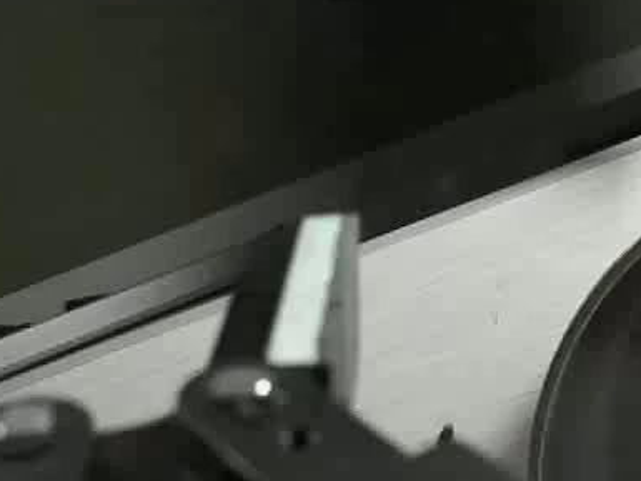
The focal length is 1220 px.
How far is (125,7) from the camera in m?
1.51

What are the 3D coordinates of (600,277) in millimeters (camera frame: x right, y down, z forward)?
(141, 19, 607)

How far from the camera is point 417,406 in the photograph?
25.00 inches

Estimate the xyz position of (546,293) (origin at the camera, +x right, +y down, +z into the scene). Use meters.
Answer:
(0.115, 0.027, 0.614)

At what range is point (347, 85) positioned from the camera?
147.9 cm

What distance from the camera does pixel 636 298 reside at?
58.0cm

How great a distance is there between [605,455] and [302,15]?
3.163 ft

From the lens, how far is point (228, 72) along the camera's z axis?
1.50 metres

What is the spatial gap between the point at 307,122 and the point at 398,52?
0.464 ft

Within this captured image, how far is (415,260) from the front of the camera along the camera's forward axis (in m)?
0.62

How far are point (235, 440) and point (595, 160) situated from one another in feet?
1.69

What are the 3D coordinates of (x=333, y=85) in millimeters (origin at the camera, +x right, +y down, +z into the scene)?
(17, -189, 1482)

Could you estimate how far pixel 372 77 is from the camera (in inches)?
57.94

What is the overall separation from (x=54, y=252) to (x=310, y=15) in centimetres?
43.9

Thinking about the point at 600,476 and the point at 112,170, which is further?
the point at 112,170

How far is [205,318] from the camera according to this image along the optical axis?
0.65 meters

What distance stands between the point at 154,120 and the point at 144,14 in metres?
0.13

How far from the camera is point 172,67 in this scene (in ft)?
4.96

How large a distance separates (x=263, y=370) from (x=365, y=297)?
51.4 centimetres
